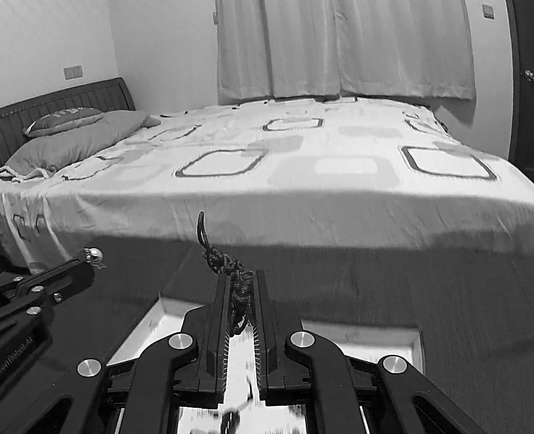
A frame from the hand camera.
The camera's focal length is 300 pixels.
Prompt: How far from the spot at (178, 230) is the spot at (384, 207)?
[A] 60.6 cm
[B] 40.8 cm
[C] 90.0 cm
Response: [B] 40.8 cm

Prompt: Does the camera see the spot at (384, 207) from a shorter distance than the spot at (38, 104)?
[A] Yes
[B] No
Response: [A] Yes

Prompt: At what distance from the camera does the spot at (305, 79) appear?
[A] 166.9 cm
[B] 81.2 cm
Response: [A] 166.9 cm

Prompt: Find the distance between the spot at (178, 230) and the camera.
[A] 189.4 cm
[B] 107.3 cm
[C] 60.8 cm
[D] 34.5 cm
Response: [C] 60.8 cm

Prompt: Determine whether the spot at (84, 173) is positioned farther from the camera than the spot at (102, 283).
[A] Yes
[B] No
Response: [A] Yes

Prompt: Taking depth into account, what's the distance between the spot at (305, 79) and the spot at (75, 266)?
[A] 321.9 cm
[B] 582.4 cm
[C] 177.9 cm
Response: [C] 177.9 cm

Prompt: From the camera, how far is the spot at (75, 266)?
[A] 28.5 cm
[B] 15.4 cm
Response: [B] 15.4 cm

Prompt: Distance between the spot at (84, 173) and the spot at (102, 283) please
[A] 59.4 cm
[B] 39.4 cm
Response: [A] 59.4 cm

